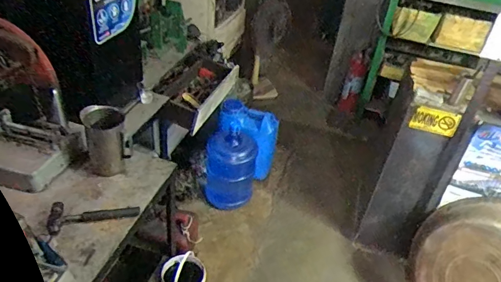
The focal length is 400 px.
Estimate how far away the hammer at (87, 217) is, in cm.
118.6
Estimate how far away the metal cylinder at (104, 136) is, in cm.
125.2
